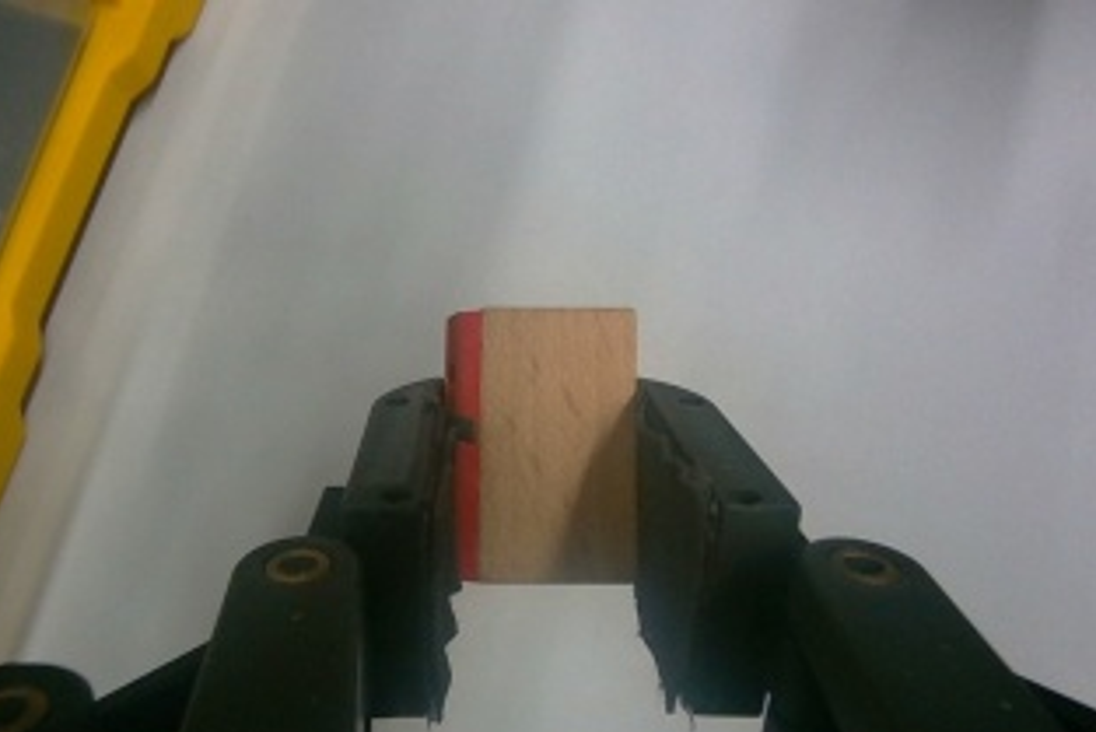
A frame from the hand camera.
- How long is the wooden block in actual size? Tell me briefly.
- Looks like 3.1 cm.
- The wooden block: how wide? Tell me briefly.
- Maybe 1.8 cm.
- please estimate depth for the wooden block
Tell me briefly.
- I'd say 8.7 cm.
